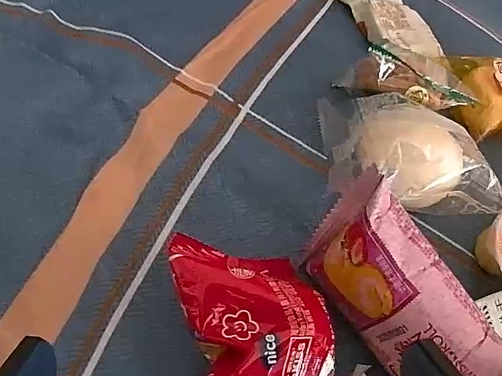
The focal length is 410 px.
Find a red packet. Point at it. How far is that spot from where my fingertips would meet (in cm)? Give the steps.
Where the fingertips would meet: at (224, 331), depth ~ 13.1 cm
Red packet: at (262, 324), depth ~ 13.3 cm
Forward = object depth - fingertip depth = 13.3 - 13.1 = 0.2 cm
Right of the fingertips ~ 1.2 cm
Down from the fingertips ~ -0.2 cm
Distance = sqrt(forward**2 + right**2 + down**2) = sqrt(0.2**2 + 1.2**2 + (-0.2)**2) = 1.2 cm
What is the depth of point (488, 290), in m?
0.19
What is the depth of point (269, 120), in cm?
21.7
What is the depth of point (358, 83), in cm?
20.9
